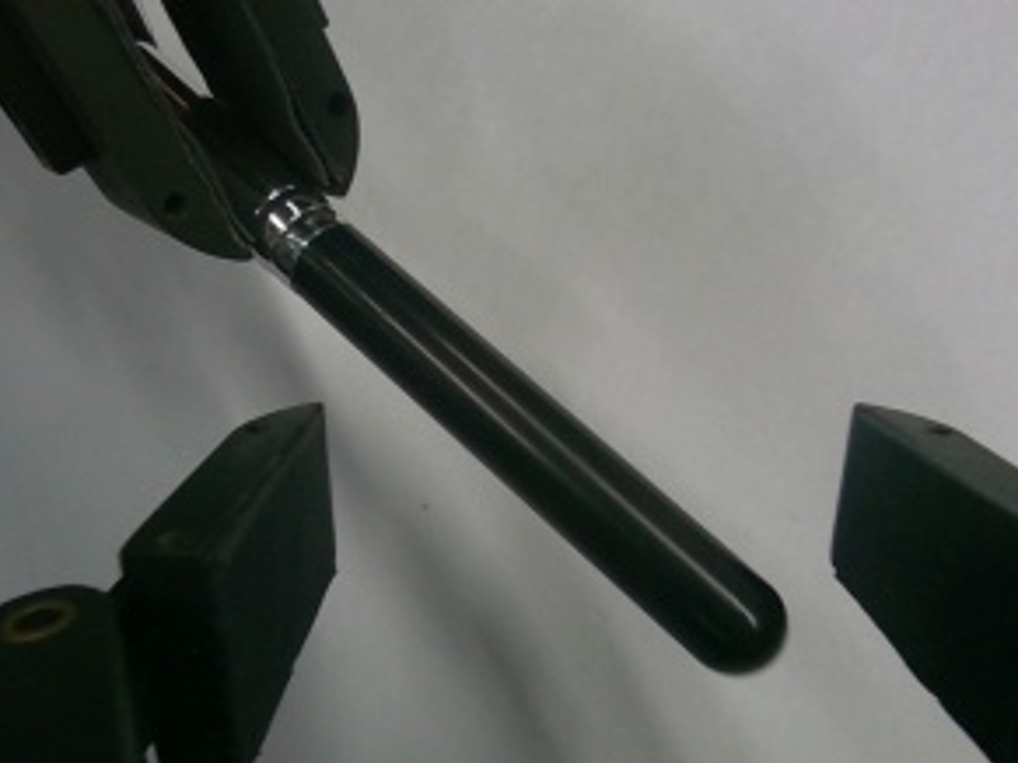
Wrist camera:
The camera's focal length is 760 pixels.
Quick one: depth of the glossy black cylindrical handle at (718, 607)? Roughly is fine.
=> 9 centimeters
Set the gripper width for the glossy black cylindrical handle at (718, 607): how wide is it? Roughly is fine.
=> 1 centimeter
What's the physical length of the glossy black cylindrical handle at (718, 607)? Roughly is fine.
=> 8 centimeters
